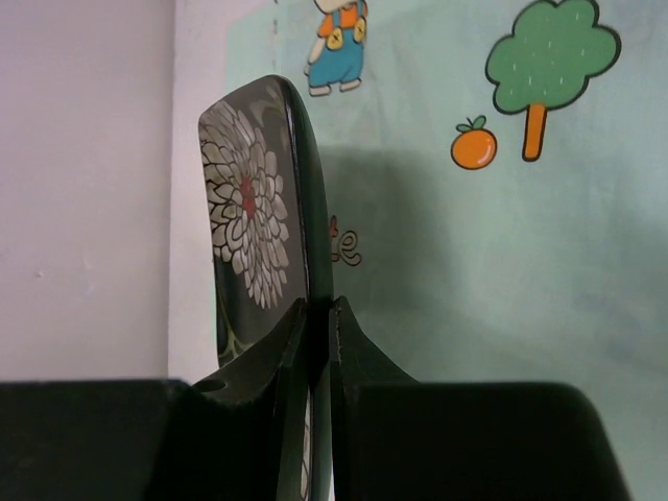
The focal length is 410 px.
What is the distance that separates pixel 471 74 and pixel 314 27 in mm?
153

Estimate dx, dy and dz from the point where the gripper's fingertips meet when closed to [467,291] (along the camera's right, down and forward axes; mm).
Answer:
(65, -2, 40)

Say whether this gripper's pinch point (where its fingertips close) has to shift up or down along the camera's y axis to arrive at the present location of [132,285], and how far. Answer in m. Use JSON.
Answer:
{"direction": "down", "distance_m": 0.032}

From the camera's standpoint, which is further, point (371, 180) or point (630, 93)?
point (371, 180)

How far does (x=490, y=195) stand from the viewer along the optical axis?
0.583ft

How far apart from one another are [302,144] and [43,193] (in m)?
0.580

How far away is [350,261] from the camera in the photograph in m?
0.262

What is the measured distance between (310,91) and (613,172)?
21.4 cm

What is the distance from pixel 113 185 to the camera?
617mm

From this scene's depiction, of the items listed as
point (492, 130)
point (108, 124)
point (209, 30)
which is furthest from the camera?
point (108, 124)

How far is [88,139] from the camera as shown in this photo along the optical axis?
58.6 centimetres

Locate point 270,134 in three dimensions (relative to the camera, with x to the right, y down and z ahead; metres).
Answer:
(-0.027, -0.050, 0.171)

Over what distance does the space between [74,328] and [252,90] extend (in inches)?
24.17

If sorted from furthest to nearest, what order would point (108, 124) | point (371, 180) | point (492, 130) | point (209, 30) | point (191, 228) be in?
point (108, 124), point (191, 228), point (209, 30), point (371, 180), point (492, 130)

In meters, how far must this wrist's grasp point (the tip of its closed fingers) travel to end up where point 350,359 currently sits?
0.061

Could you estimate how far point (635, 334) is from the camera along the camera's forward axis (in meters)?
0.134

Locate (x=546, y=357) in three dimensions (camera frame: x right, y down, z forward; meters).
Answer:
(0.082, 0.040, 0.159)

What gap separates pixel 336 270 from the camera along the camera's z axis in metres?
0.275

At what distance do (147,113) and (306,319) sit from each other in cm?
61.7

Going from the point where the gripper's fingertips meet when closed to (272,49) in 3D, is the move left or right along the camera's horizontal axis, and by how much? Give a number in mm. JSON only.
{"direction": "left", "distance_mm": 48}

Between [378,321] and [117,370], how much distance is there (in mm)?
609

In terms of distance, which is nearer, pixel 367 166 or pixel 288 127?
pixel 288 127

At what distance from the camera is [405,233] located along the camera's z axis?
22.1cm

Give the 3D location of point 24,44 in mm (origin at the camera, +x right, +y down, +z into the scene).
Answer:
(-401, -269, 525)

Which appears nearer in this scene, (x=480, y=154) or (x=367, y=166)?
(x=480, y=154)

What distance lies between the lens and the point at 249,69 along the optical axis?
0.385 meters

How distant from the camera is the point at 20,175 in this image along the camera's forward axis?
553 mm
